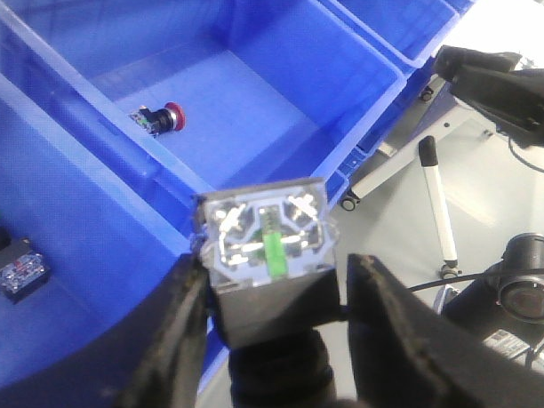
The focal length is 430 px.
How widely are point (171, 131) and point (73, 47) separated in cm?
14.8

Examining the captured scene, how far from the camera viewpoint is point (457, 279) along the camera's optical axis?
1.587 ft

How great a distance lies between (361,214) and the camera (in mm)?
1793

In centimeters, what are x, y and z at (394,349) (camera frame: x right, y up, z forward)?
(2.4, -2.8, 8.6)

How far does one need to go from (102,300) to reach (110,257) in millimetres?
64

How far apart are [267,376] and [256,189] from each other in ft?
0.163

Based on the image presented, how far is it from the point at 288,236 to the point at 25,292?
35.0 cm

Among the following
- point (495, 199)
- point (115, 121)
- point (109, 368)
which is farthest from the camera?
point (495, 199)

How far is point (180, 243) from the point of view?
302 millimetres

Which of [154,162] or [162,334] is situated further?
[154,162]

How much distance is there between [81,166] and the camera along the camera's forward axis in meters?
0.302

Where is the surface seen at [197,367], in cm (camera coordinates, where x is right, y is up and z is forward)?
(-1.8, -4.0, 11.1)

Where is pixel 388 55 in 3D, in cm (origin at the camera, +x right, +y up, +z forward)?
(17.2, 22.1, 64.1)

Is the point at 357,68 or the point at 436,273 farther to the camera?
the point at 436,273

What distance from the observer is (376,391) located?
9.6 cm

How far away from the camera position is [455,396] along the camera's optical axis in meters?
0.066

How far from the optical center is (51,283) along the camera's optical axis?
40.1cm

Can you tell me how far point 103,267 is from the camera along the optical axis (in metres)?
0.354

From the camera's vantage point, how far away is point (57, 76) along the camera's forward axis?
345 millimetres

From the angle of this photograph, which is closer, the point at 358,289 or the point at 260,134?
the point at 358,289

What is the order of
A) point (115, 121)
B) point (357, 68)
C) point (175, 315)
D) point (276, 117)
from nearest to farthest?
point (175, 315) < point (115, 121) < point (357, 68) < point (276, 117)

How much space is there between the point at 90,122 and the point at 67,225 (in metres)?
0.084

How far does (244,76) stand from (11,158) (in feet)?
1.491
